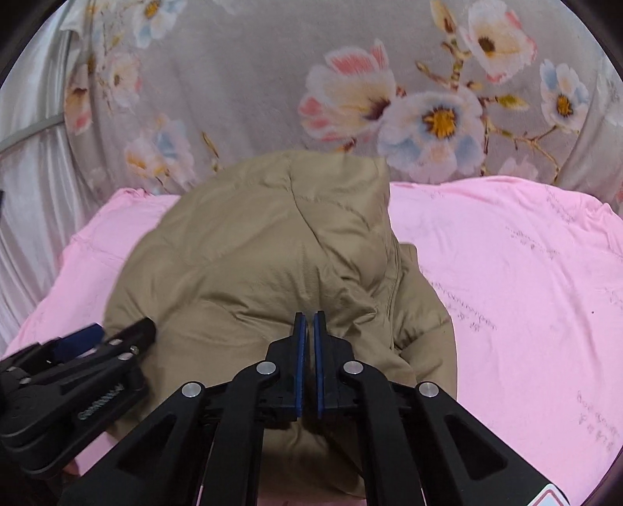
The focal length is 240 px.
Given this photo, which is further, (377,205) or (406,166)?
(406,166)

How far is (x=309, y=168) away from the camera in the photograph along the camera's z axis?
7.99 inches

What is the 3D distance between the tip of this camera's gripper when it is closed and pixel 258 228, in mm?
74

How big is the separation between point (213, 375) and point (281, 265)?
66 mm

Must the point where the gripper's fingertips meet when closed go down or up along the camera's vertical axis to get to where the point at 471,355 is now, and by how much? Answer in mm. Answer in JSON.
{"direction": "down", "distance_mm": 47}

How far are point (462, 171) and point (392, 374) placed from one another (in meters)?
0.473

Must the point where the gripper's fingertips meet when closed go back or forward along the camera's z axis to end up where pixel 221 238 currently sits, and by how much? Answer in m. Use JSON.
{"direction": "forward", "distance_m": 0.028}

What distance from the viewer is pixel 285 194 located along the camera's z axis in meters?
0.179

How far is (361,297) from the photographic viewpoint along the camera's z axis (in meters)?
0.115

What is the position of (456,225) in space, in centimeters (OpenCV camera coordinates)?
(21.8, -5.4, 31.9)

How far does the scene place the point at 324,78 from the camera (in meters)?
0.325

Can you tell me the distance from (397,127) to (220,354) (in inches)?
17.27

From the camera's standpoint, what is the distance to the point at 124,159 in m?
0.501

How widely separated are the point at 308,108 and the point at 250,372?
0.434m

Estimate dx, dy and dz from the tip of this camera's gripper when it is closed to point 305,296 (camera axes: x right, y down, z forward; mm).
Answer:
(-5, -19, -9)

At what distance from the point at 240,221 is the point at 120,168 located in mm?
696

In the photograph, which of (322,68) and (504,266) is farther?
(322,68)

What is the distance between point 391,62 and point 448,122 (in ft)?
0.488

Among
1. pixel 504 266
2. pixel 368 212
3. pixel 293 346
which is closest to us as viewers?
pixel 293 346

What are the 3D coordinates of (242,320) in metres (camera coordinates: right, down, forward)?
(-0.037, 0.031, 0.120)

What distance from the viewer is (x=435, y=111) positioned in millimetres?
328

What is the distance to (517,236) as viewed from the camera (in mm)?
280

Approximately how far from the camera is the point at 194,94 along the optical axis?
1.189ft

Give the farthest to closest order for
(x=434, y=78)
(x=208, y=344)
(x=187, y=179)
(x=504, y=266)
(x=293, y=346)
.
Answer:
(x=187, y=179), (x=434, y=78), (x=504, y=266), (x=208, y=344), (x=293, y=346)

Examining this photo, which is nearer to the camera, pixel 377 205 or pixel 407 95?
pixel 377 205

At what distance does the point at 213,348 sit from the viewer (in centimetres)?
10.9

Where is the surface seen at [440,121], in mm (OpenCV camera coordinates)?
(229, -251, 339)
